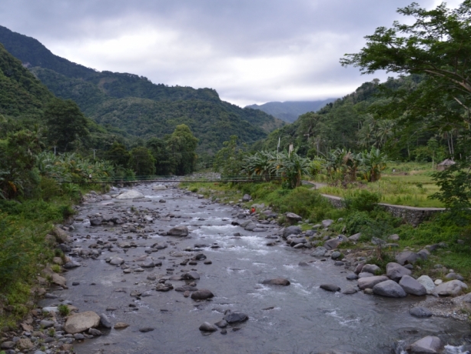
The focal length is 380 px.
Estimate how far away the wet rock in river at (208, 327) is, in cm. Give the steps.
Edges: (201, 324), (216, 330)
Real size ≈ 33.9 cm
Size in pixels = √((216 - 201)² + (330 - 324)²) = 16 px
Depth = focal length · real size / size in pixels = 380 · 33.9 / 16 = 805.1 cm
